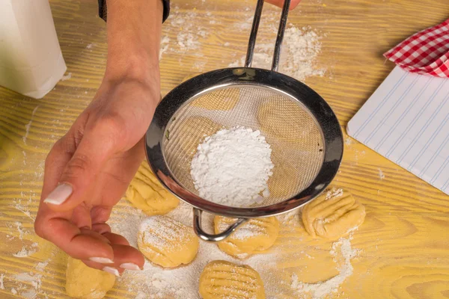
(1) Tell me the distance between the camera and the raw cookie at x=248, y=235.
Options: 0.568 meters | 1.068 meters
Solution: 0.568 meters
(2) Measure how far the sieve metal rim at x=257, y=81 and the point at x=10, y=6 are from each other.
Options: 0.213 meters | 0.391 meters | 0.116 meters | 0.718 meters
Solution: 0.213 meters
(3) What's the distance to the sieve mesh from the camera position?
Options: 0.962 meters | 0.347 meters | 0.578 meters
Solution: 0.578 meters
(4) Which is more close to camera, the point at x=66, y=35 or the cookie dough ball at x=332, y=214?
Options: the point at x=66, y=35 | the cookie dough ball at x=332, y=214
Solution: the cookie dough ball at x=332, y=214
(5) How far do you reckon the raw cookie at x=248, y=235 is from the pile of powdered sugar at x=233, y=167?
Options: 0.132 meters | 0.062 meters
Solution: 0.062 meters
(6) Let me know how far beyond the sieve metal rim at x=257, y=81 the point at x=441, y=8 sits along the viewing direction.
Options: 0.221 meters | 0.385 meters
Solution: 0.221 meters
